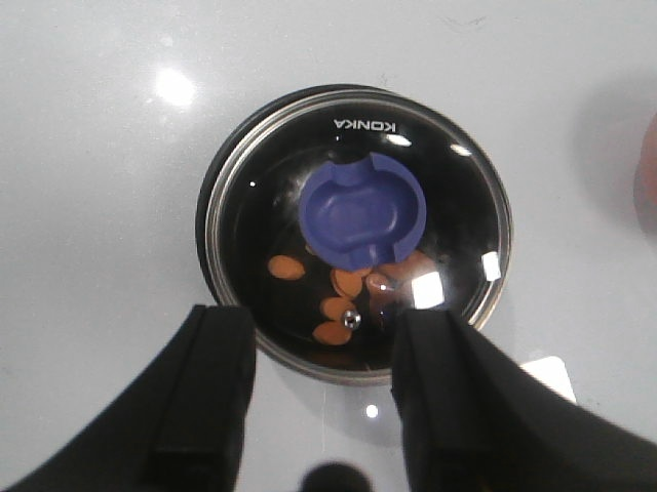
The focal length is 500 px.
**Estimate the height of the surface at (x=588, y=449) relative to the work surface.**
Around 302 mm

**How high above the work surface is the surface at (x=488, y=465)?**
Around 289 mm

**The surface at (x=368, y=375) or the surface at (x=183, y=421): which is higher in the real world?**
The surface at (x=183, y=421)

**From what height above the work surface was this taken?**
Around 372 mm

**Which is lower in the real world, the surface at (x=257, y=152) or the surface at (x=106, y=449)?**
The surface at (x=257, y=152)

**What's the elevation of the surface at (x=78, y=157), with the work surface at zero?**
Around 0 mm

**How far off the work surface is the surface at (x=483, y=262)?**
Around 88 mm

